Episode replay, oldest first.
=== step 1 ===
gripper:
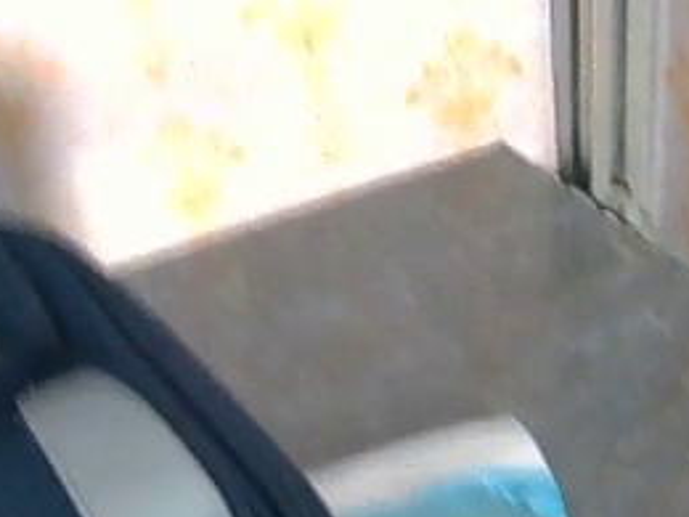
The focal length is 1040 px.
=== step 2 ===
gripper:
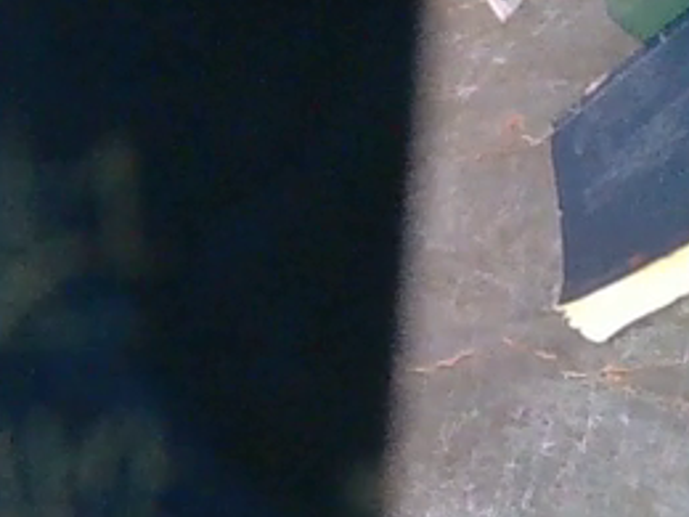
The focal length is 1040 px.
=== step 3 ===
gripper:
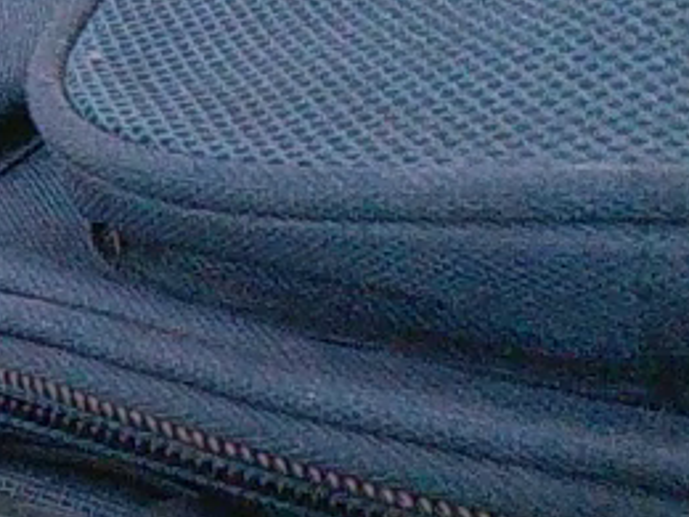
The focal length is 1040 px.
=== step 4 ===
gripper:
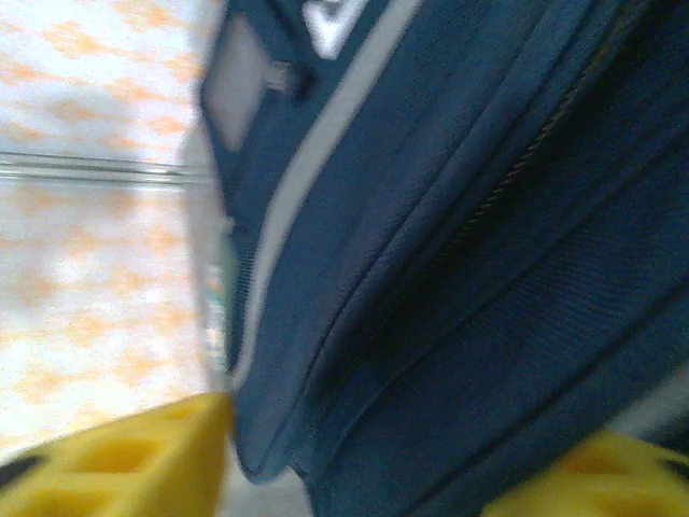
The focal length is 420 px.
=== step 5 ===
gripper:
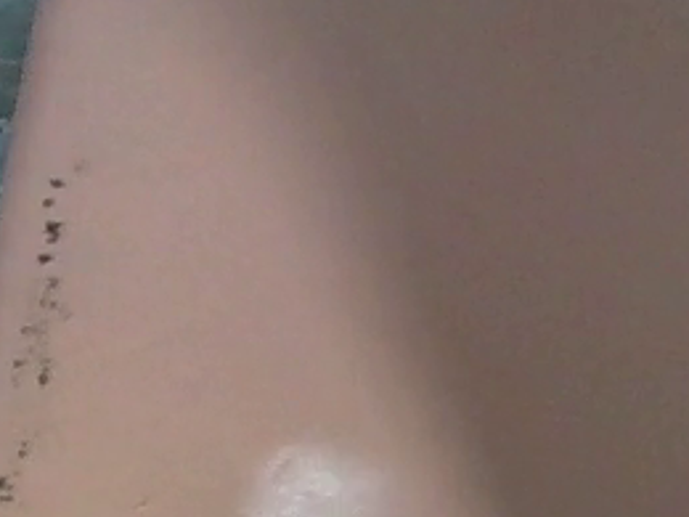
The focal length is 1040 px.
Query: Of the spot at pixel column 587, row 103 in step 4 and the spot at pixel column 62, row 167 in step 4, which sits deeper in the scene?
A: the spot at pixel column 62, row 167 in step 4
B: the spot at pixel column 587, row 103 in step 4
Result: A: the spot at pixel column 62, row 167 in step 4
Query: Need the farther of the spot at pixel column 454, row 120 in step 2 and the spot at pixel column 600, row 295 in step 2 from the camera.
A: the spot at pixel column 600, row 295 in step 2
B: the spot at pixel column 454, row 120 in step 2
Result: B: the spot at pixel column 454, row 120 in step 2
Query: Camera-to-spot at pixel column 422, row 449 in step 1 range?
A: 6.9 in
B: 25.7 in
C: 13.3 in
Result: C: 13.3 in
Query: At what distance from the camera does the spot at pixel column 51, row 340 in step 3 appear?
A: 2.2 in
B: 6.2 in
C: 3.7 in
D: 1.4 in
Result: C: 3.7 in
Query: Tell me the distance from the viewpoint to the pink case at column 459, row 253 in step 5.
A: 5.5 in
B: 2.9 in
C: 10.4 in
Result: B: 2.9 in
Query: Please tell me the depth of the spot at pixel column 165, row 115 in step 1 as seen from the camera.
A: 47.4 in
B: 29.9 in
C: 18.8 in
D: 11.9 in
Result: C: 18.8 in
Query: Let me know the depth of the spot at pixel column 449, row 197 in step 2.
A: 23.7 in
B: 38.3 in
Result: A: 23.7 in
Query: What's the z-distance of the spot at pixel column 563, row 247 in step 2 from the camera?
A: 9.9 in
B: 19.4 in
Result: B: 19.4 in
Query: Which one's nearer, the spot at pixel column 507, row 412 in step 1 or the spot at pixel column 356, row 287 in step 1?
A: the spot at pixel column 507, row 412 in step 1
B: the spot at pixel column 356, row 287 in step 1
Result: A: the spot at pixel column 507, row 412 in step 1
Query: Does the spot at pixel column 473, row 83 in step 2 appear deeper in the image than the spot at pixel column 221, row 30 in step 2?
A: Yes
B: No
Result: A: Yes
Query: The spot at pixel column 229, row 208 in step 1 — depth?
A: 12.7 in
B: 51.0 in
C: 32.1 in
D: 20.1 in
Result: D: 20.1 in
